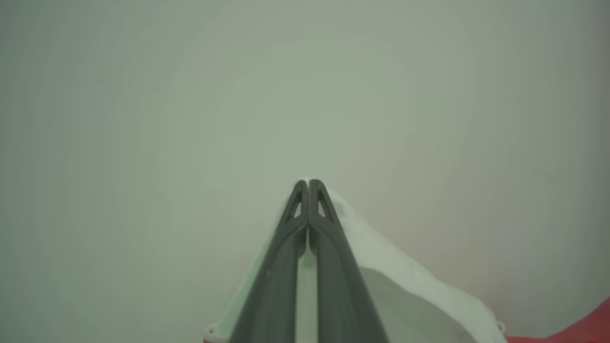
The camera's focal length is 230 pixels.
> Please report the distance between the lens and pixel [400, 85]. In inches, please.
13.5 inches
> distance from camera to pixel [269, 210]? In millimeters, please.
242 millimeters
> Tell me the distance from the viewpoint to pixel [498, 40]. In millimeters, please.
399 millimeters
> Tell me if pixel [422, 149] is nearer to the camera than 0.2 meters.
No
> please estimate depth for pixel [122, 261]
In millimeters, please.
202 millimeters
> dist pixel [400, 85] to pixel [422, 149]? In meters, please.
0.104 meters
